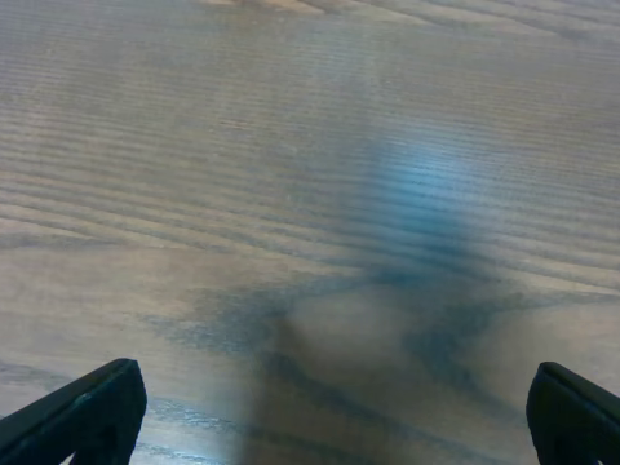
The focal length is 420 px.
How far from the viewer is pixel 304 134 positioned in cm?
24.0

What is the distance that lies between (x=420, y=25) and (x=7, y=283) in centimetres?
28.3

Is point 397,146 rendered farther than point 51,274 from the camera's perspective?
Yes

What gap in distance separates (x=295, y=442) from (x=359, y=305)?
0.213 ft

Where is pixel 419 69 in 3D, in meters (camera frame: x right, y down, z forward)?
(0.069, -0.103, 0.260)

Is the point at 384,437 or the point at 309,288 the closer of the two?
the point at 384,437

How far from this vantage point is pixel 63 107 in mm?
254

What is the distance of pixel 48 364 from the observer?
0.627 feet

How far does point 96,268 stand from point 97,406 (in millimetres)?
145

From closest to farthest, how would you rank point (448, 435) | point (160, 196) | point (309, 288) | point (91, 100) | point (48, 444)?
point (48, 444) < point (448, 435) < point (309, 288) < point (160, 196) < point (91, 100)

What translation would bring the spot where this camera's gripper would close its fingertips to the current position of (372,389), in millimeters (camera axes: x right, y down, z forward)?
(23, 35, 86)

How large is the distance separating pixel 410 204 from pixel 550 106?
0.376 feet

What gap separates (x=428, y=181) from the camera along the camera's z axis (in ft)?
0.738

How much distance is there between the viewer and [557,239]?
0.208 m

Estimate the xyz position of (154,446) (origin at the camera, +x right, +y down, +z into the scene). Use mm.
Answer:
(-64, 88, 175)

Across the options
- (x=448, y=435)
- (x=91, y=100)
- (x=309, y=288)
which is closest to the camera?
(x=448, y=435)

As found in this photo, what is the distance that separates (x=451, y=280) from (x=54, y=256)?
0.196m

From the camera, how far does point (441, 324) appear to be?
0.192 m

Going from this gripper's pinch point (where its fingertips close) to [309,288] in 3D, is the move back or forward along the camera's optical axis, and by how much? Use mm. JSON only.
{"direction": "forward", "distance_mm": 107}

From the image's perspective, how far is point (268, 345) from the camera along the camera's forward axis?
191 mm

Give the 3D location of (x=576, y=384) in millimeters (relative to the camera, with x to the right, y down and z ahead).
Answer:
(51, 29, 77)

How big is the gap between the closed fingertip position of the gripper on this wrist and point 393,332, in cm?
10.3

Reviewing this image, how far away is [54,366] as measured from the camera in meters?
0.191

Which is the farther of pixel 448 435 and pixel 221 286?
pixel 221 286

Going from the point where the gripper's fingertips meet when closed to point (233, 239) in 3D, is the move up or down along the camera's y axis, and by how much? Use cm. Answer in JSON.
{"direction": "up", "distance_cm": 3.0}

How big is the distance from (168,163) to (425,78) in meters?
0.162

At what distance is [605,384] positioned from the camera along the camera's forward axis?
17.8 centimetres
